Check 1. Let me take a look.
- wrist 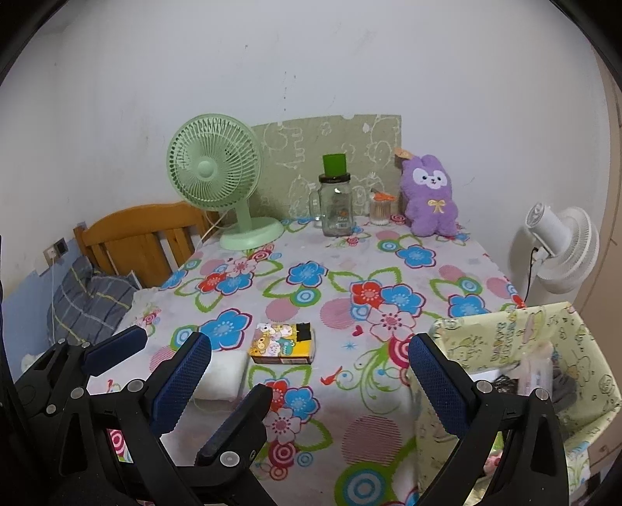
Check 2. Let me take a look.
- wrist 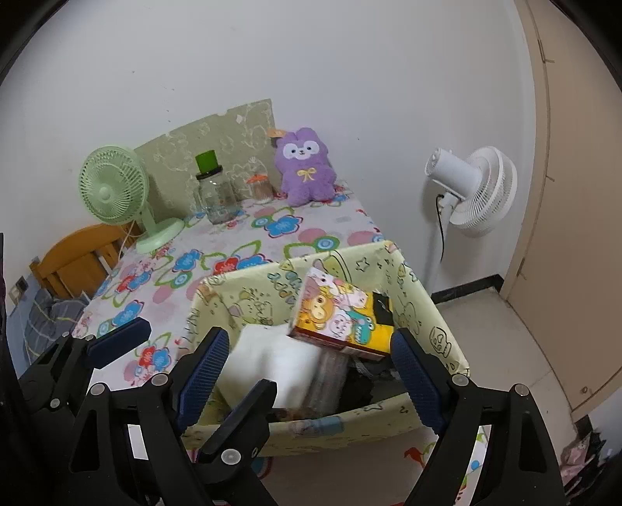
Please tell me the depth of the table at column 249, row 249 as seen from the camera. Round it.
roughly 45 centimeters
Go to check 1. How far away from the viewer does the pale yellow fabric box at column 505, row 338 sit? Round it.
roughly 17 centimeters
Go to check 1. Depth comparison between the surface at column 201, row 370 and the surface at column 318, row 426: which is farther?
the surface at column 318, row 426
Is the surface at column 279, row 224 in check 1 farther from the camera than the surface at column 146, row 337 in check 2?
yes
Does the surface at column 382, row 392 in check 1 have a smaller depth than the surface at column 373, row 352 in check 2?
no
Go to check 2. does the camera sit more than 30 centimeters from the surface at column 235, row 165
yes
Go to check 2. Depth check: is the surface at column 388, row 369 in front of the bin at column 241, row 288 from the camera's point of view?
yes
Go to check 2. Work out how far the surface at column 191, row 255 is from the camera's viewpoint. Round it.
roughly 48 centimeters
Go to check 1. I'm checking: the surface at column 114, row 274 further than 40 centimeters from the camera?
yes
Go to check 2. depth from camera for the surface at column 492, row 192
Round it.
roughly 44 centimeters
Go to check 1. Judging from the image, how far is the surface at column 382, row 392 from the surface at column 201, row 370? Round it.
roughly 20 centimeters
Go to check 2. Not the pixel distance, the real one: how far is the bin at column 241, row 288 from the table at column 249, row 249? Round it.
roughly 23 centimeters
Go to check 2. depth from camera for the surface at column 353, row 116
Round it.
roughly 57 centimeters
